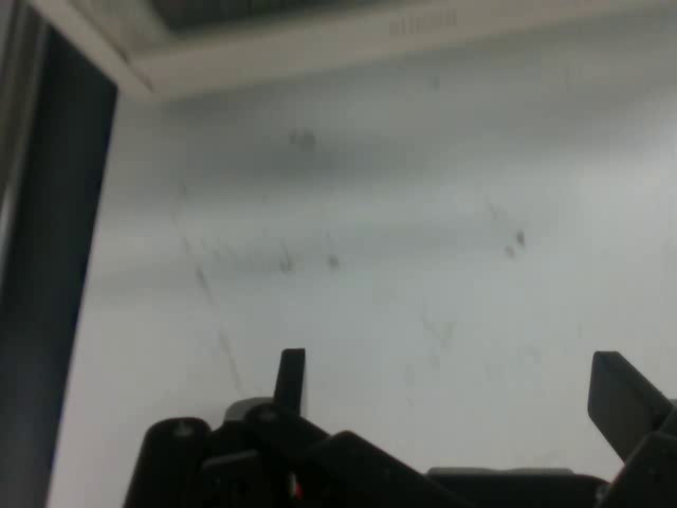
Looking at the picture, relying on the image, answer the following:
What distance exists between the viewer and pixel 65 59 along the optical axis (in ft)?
1.544

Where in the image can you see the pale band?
(317, 48)
